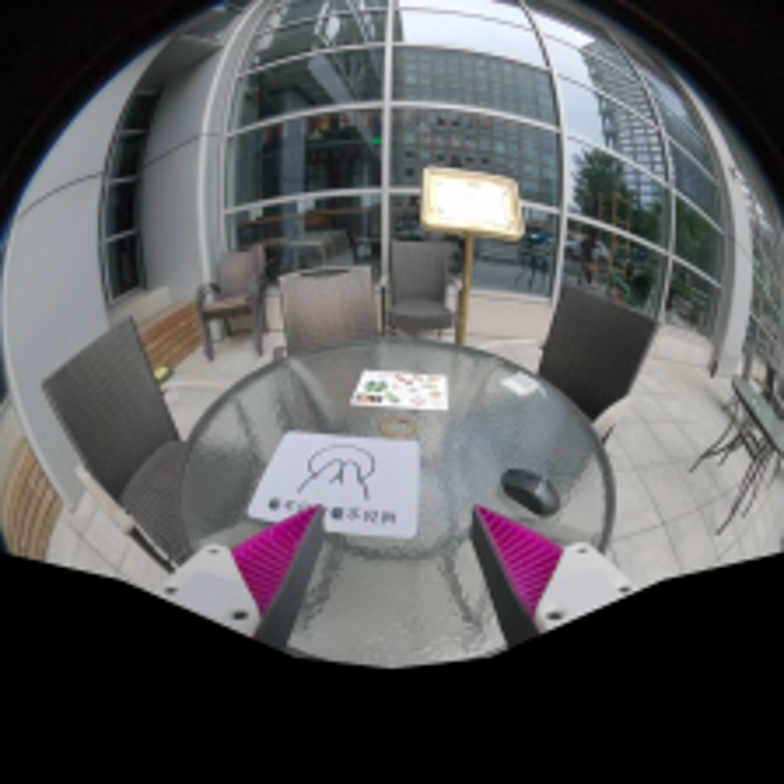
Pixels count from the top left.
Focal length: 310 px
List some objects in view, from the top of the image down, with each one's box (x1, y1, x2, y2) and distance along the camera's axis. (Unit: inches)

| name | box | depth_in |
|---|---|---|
| gold sign stand | [420, 168, 525, 346] | 42.1 |
| brown wicker chair | [388, 242, 455, 332] | 103.3 |
| brown wicker chair | [196, 245, 266, 360] | 108.2 |
| brown wicker chair | [280, 266, 378, 354] | 59.7 |
| brown wicker chair | [539, 287, 658, 441] | 43.8 |
| wooden bench | [136, 301, 203, 368] | 96.6 |
| black metal table | [182, 340, 616, 665] | 12.6 |
| white sticker sheet | [350, 371, 448, 410] | 28.9 |
| black computer mouse | [500, 469, 560, 518] | 17.0 |

